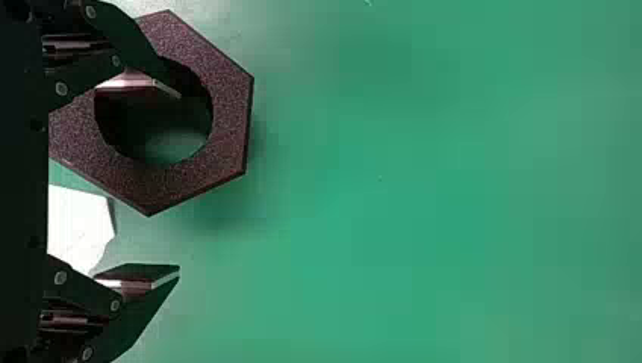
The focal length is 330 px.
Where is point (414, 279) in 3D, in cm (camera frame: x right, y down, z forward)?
(8.6, 8.9, 30.8)

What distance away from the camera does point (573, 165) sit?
13.17 inches

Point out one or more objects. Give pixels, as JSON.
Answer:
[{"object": "nut", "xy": [227, 114]}]

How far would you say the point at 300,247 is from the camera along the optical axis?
0.946 ft

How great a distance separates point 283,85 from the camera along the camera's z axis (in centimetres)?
28.2

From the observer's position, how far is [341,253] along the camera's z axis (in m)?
0.29

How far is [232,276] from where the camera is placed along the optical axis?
279mm

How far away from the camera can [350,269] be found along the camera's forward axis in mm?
296

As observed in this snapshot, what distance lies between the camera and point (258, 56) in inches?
10.95

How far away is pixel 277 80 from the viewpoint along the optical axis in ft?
0.92
